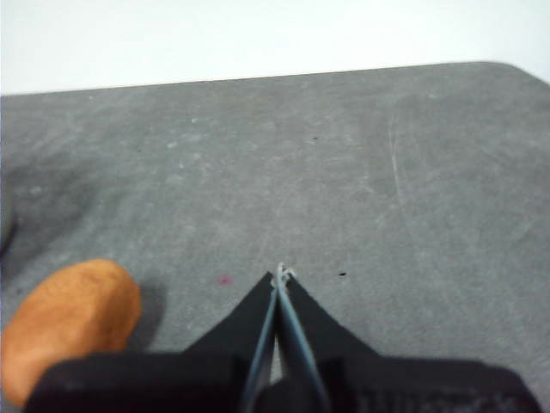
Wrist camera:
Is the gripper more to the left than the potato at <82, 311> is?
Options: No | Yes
No
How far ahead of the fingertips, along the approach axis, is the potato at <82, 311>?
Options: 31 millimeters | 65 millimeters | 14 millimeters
65 millimeters
